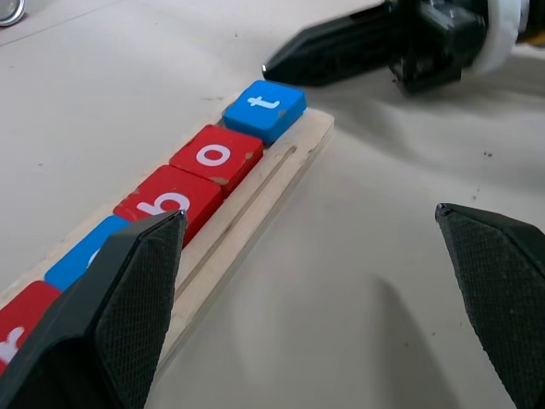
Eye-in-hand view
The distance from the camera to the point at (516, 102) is 0.197 m.
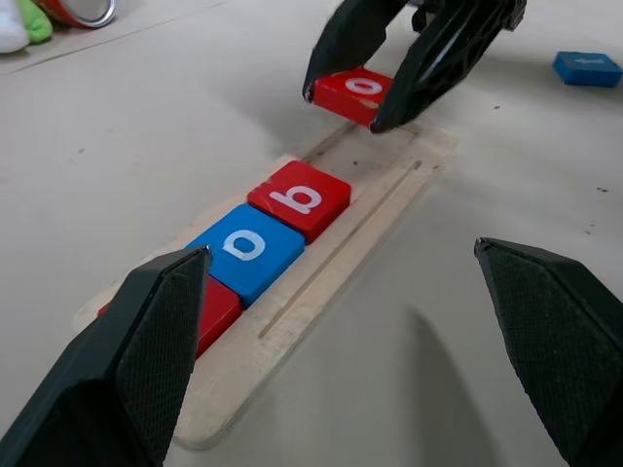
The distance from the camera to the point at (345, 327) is 0.121 m.
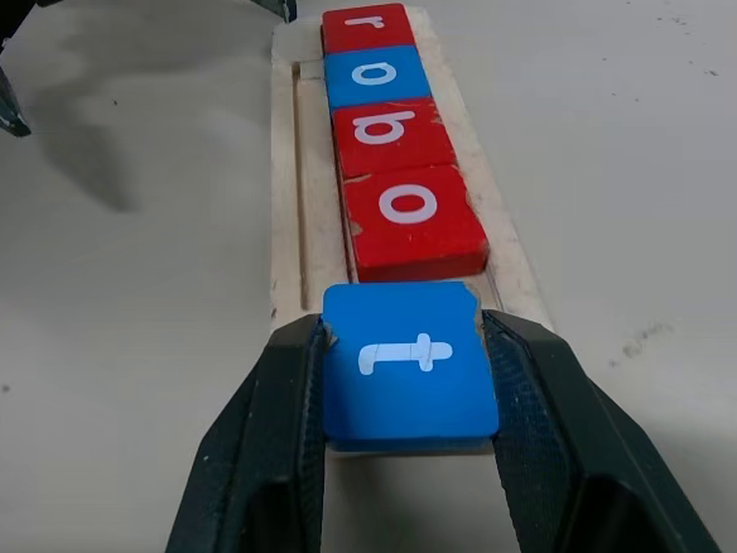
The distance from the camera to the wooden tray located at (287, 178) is 0.142 m.
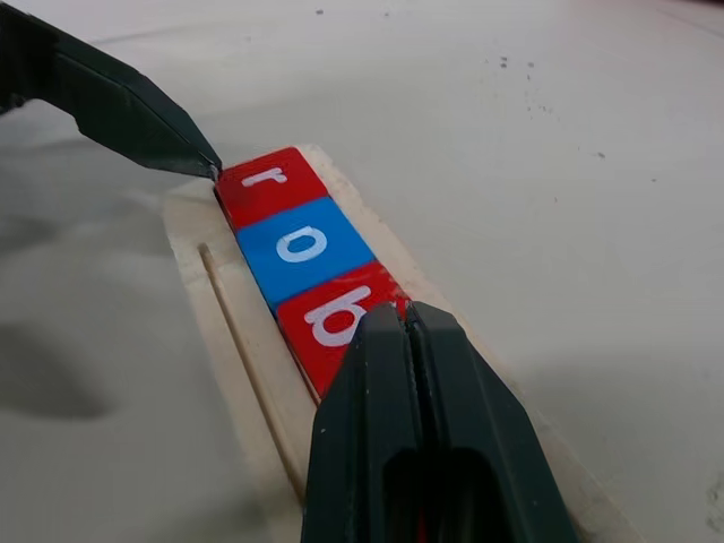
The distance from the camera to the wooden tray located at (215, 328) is 0.121 m.
